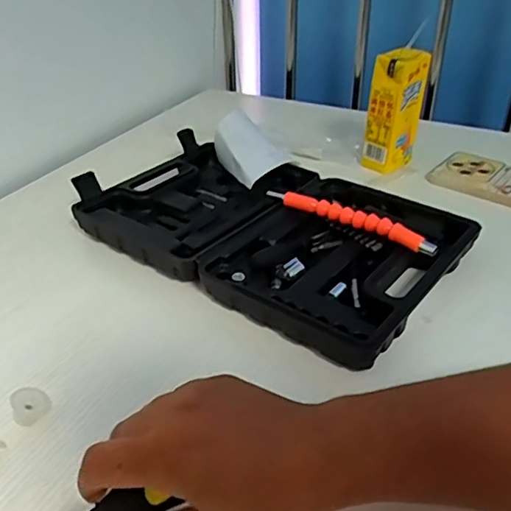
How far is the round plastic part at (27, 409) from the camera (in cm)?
36.1
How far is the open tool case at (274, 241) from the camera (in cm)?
52.3
